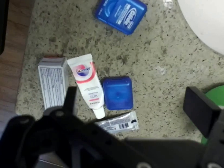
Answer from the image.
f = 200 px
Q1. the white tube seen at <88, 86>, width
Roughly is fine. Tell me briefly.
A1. 3 centimeters wide.

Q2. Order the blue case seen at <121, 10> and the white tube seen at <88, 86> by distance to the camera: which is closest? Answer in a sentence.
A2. The blue case is the nearer one.

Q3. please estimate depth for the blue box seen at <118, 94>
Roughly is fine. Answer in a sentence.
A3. The depth is 28 centimeters.

